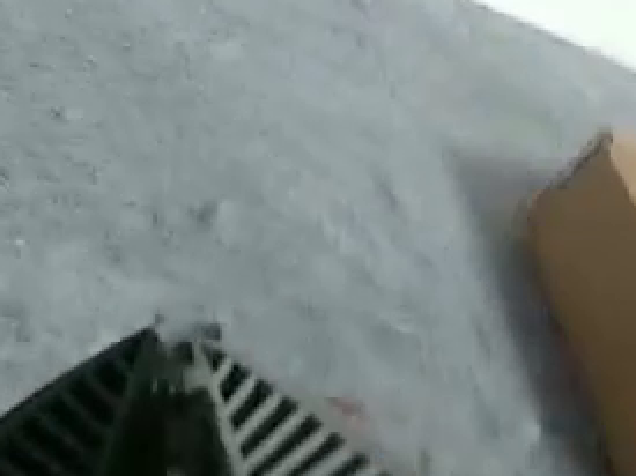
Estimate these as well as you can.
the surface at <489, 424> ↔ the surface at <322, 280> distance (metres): 0.06
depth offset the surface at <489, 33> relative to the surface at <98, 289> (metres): 0.20
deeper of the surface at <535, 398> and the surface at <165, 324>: surface at <535, 398>
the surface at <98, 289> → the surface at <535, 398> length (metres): 0.14
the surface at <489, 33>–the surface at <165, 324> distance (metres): 0.26
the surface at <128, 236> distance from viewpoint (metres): 0.29
